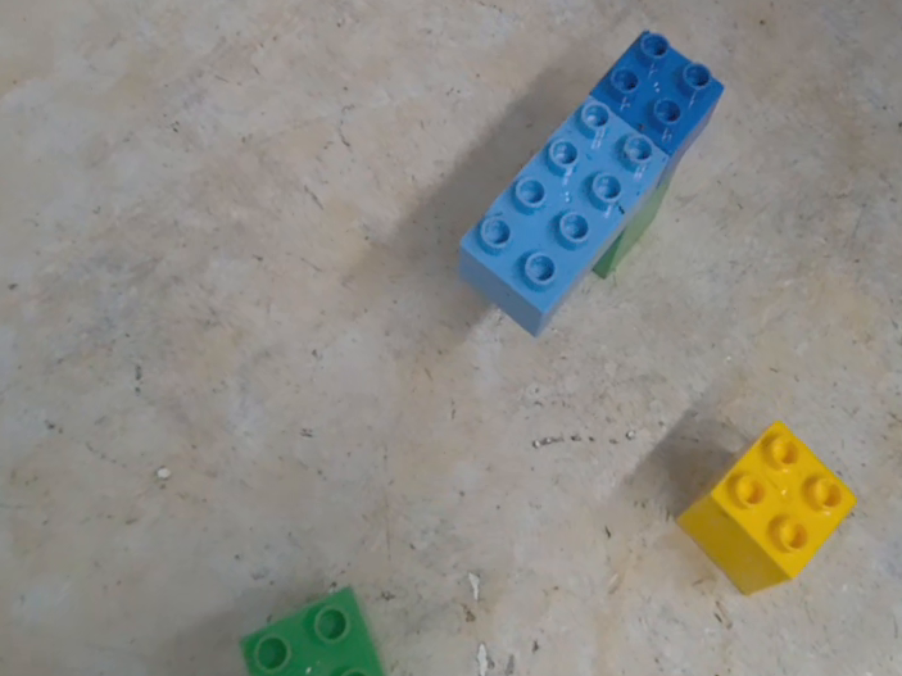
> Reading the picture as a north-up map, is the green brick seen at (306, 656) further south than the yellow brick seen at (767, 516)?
Yes
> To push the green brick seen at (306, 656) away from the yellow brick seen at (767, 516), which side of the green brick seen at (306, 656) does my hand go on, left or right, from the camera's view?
Right
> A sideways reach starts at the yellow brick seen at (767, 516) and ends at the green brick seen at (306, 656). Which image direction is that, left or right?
Left
